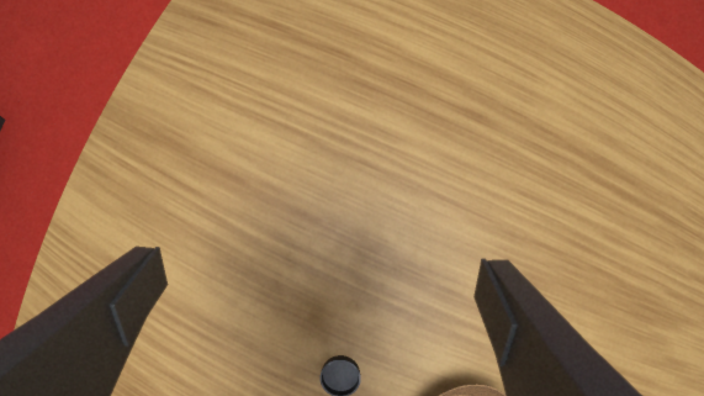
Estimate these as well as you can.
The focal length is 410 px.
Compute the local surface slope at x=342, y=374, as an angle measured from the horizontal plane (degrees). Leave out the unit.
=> 0
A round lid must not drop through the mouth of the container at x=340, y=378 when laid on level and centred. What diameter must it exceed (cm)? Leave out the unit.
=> 3
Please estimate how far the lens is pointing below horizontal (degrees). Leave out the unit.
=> 82
